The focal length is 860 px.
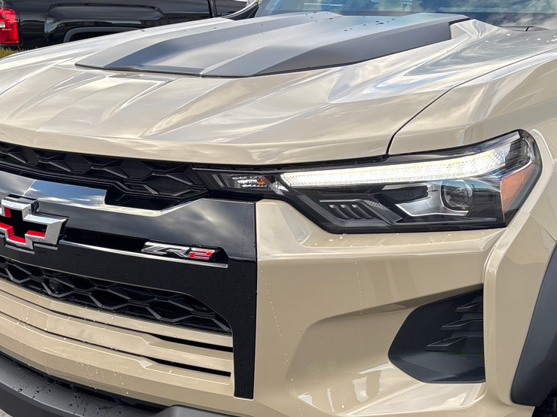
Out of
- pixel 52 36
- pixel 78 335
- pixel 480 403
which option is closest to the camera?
pixel 480 403

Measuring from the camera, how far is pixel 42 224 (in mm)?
1827

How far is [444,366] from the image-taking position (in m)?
1.58

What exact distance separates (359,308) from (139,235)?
451 mm

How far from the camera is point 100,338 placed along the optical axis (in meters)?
1.83

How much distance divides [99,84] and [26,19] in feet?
19.7

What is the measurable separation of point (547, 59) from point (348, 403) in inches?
33.0

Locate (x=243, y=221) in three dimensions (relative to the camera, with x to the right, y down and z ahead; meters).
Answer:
(-0.06, 0.02, 1.60)

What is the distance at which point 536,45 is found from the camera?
2.00 meters

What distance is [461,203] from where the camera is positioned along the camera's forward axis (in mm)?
1557

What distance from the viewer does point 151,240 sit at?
1.67 m

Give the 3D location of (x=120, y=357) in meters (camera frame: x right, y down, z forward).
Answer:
(-0.32, 0.30, 1.79)

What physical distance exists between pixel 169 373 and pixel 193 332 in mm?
96

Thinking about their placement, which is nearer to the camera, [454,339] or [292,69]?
[454,339]

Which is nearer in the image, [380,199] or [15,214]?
[380,199]

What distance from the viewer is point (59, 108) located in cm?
195

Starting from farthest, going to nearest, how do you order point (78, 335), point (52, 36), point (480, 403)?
1. point (52, 36)
2. point (78, 335)
3. point (480, 403)

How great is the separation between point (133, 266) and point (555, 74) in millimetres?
942

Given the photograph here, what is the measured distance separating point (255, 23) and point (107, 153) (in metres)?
1.08

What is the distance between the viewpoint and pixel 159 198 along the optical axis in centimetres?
171

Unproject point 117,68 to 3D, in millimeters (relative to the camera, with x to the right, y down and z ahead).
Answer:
(-383, -338, 2186)

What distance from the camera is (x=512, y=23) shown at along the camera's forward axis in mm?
2398

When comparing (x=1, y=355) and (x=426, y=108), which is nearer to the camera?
(x=426, y=108)
